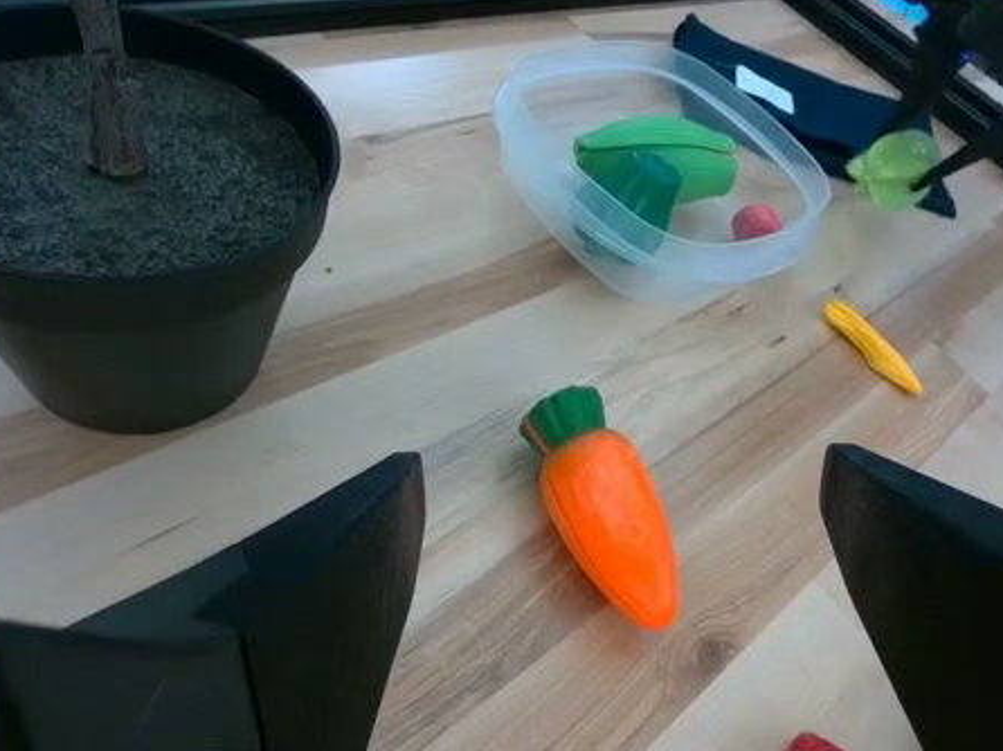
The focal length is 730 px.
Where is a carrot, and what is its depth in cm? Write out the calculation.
Pixel: (599, 489)
Edge pixels: (545, 398), (672, 621)
Apparent span = sqrt((672 - 545)^2 + (621 - 398)^2) = 257 px
Actual span: about 9.1 cm
Distance = focal length * actual span / apparent span = 730 * 9.1 / 257 = 25.8 cm
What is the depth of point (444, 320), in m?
0.327
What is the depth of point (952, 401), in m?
0.408
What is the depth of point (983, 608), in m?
0.072
